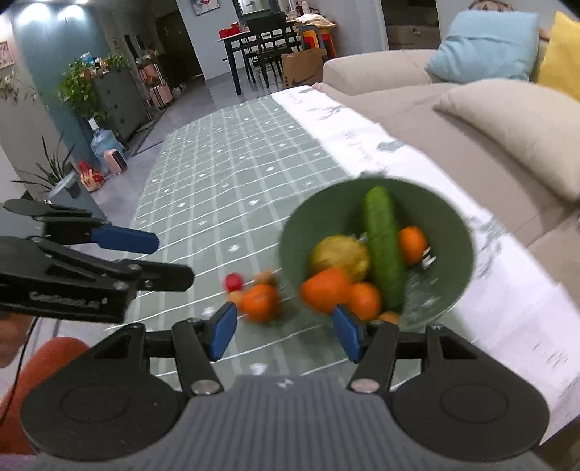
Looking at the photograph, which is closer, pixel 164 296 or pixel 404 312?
pixel 404 312

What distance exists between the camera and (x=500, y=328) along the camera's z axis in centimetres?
21.4

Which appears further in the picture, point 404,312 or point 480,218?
point 480,218

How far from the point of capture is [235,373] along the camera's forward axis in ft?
0.869

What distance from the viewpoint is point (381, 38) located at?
1.828 meters

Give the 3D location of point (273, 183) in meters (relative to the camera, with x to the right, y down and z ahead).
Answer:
(-0.023, -0.112, 0.493)

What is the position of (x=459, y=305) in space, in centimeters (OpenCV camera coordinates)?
(19.2, 6.8, 25.2)

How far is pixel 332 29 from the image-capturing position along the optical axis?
7.191 ft

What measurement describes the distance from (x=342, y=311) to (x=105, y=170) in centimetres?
274.7

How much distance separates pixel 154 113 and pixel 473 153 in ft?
14.314

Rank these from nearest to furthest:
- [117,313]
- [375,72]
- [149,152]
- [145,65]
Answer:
[117,313] < [375,72] < [149,152] < [145,65]

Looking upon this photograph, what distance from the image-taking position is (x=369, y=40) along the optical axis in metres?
1.853

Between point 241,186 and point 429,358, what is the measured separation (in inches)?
19.16

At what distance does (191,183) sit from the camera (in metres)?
0.580

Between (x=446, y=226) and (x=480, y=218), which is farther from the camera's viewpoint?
(x=480, y=218)

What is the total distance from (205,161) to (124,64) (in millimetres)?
3576

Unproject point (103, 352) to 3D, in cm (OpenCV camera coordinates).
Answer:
(-5.4, 3.2, 6.2)

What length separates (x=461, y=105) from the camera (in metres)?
0.463

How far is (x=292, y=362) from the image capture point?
260mm

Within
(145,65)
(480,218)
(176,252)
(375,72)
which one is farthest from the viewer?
(145,65)

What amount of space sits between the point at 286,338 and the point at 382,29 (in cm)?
265.7

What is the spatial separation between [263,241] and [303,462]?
36.2 centimetres

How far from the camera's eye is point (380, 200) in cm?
28.7
